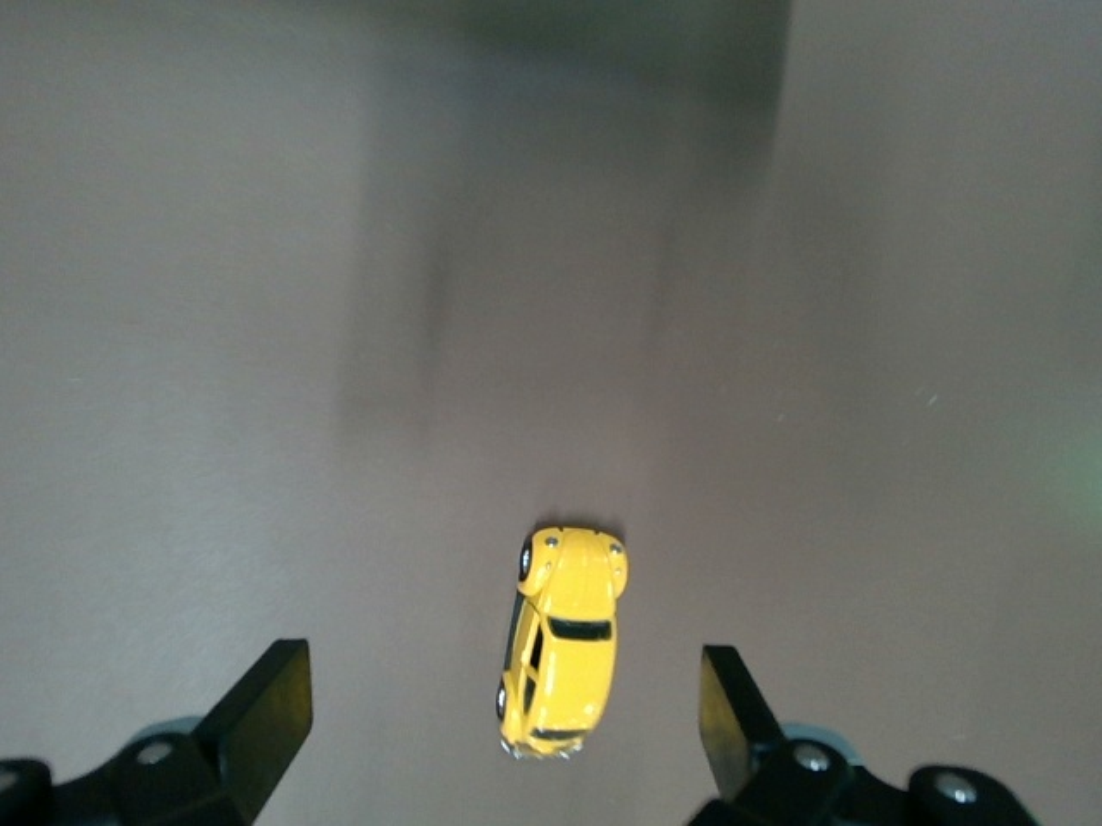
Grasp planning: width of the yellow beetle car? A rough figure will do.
5 cm
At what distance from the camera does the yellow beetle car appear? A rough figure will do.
29 cm
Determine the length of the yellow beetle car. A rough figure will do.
11 cm
